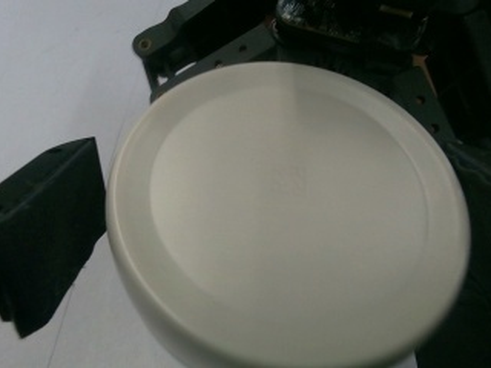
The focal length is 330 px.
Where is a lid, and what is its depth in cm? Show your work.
Pixel: (289, 227)
Opposite edges: (107, 213), (465, 217)
Size in the image = sqrt((465 - 107)^2 + (217 - 213)^2) = 358 px
Physical size: about 7.9 cm
Depth = focal length * physical size / size in the image = 330 * 7.9 / 358 = 7.3 cm
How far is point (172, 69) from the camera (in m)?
0.14
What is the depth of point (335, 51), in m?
0.12
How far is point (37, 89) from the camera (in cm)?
27.4
